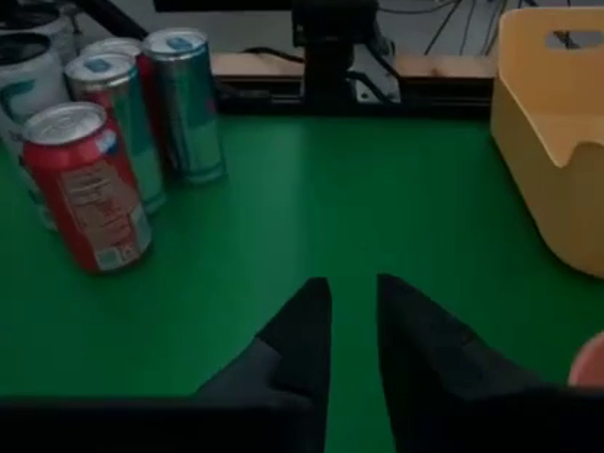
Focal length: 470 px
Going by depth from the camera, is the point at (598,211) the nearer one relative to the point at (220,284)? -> Yes
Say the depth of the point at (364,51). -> 24.9 in
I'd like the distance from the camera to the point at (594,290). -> 13.9 in
